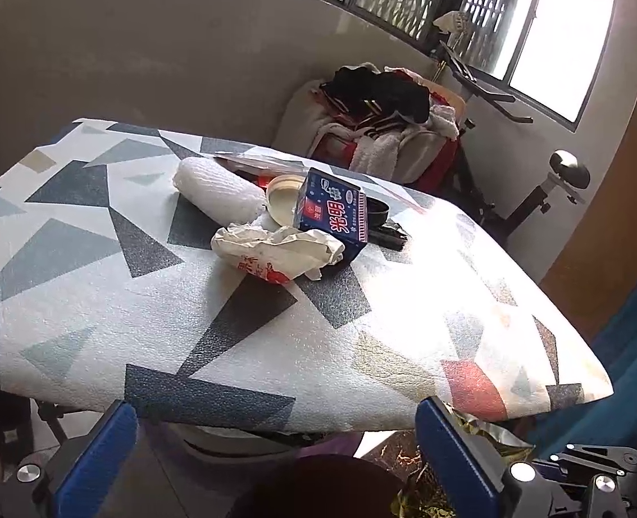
### between pixel (559, 306) and pixel (21, 459) which is further from camera
Answer in JSON.
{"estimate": "pixel (559, 306)"}

### between pixel (78, 294) and pixel (235, 109) which is further from camera
Answer in JSON.
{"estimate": "pixel (235, 109)"}

### between pixel (163, 227) and pixel (118, 178) which is further from camera
Answer in JSON.
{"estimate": "pixel (118, 178)"}

### Along the viewing direction, how far away is pixel (381, 486), in mm? Answer in JSON.
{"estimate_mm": 354}

### Roughly how far is pixel (163, 227) from pixel (381, 486) in the actual scene, in mm? Answer in JSON.
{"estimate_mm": 398}

